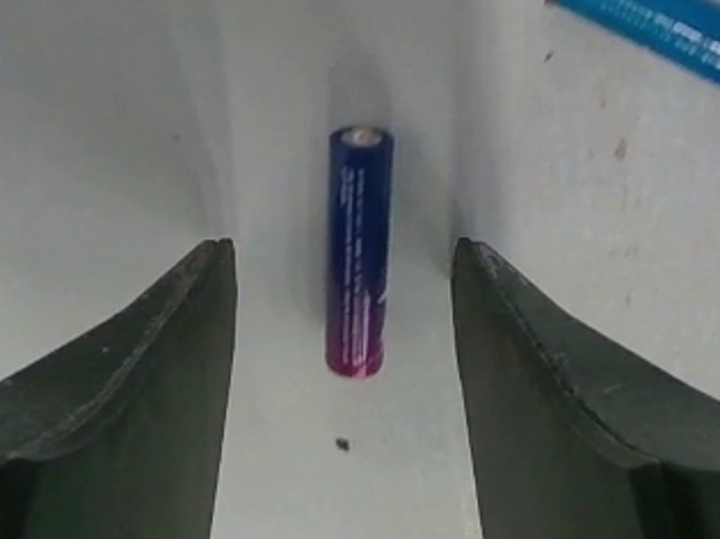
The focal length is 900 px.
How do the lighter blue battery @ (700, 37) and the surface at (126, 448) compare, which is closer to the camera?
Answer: the surface at (126, 448)
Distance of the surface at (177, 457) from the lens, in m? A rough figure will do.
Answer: 0.10 m
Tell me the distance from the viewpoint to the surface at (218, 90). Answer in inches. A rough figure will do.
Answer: 6 in
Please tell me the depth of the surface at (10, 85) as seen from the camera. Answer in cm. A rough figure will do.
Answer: 15 cm
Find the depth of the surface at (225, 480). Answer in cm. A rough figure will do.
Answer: 18 cm
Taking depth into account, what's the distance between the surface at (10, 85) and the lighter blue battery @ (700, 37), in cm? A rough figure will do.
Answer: 11 cm
